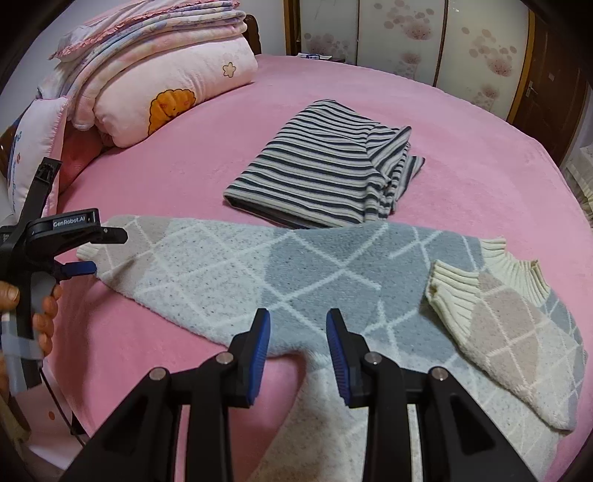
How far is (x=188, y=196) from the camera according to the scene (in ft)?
1.040

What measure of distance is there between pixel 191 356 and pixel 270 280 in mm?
113

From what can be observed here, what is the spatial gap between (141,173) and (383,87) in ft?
3.057

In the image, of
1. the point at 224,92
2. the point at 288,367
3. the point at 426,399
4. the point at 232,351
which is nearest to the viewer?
the point at 426,399

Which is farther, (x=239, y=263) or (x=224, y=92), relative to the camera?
(x=224, y=92)

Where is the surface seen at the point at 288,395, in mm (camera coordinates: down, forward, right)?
(120, 169, -8)

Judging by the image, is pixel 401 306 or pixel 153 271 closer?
pixel 401 306

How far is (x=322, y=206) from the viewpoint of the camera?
0.270 metres

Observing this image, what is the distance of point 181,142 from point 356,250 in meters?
0.461

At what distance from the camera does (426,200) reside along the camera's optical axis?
302 millimetres

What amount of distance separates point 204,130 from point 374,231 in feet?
1.542

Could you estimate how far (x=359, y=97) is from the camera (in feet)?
1.947

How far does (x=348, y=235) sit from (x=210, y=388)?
0.672 feet

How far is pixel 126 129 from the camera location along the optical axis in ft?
1.337

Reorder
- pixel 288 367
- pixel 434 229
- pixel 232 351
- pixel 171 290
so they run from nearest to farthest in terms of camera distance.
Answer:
pixel 232 351 → pixel 288 367 → pixel 171 290 → pixel 434 229

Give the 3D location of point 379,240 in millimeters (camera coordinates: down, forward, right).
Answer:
(-16, 228, 85)

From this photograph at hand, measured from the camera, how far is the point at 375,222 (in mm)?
234

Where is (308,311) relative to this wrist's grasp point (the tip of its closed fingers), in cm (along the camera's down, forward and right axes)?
(1.5, 7.7, 0.8)

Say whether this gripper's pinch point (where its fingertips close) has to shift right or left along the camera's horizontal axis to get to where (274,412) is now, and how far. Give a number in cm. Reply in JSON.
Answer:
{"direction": "left", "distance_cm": 2.1}

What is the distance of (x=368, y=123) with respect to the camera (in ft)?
1.195

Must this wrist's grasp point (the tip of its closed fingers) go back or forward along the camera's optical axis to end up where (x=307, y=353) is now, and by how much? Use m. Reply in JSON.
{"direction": "forward", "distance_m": 0.049}

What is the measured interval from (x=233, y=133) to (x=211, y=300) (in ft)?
1.266

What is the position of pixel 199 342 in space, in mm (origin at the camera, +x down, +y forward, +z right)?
(84, 195, -96)

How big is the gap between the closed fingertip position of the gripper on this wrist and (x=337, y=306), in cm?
8.5

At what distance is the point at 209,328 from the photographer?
0.196m

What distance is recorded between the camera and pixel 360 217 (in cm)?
25.2

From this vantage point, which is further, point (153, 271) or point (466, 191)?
point (466, 191)
